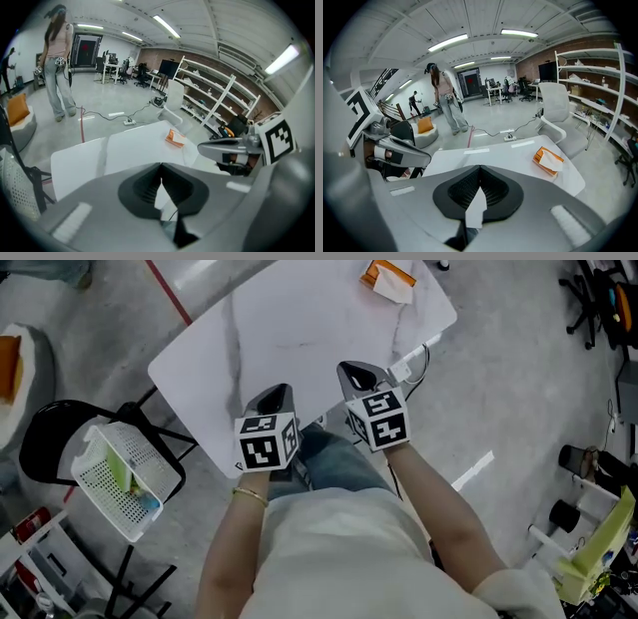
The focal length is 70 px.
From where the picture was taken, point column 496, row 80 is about 16.5 ft away.
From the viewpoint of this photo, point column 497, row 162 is 1.4 ft away.
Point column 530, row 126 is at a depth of 4.5 ft.
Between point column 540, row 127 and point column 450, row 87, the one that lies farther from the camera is point column 450, row 87.
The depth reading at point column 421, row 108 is 13.0 ft.
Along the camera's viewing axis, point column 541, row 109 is 5.5 ft out.
